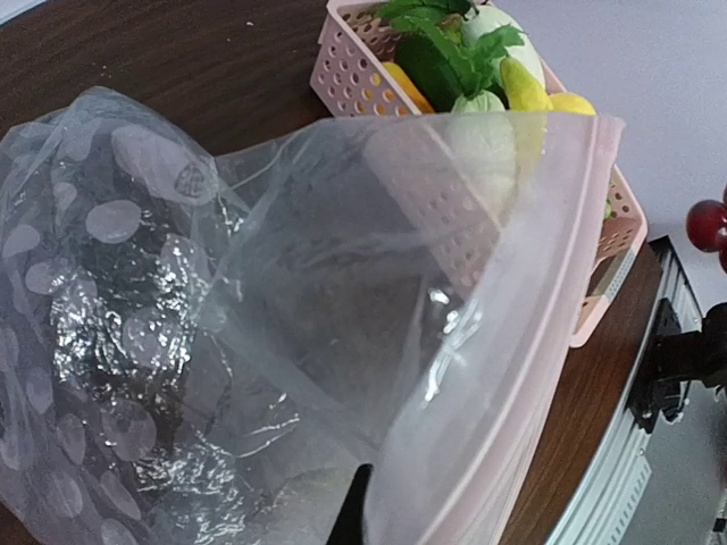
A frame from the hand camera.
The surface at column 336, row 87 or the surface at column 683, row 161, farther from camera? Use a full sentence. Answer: Of the pair the surface at column 336, row 87 and the surface at column 683, row 161, the one farther out is the surface at column 683, row 161.
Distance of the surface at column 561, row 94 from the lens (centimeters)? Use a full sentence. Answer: The distance between the lens and the surface at column 561, row 94 is 28.3 cm.
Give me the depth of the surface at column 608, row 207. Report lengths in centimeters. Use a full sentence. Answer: From the look of it, the surface at column 608, row 207 is 33.1 cm from the camera.
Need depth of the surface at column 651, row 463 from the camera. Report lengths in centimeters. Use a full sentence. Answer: From the viewpoint of this photo, the surface at column 651, row 463 is 36.1 cm away.
